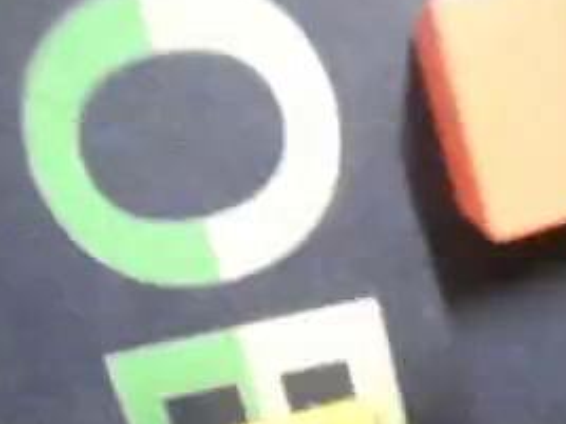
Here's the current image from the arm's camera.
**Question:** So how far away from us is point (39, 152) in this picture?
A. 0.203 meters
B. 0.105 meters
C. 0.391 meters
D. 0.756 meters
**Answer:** B

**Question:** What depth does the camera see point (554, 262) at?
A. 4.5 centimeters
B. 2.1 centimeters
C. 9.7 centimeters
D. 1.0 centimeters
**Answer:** C

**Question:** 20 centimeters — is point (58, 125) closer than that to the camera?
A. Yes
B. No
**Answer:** A

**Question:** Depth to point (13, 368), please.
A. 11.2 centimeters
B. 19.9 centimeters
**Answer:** A

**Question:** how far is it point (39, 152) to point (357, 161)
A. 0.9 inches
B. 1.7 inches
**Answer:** B

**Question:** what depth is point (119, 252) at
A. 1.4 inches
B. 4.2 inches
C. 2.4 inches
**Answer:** B

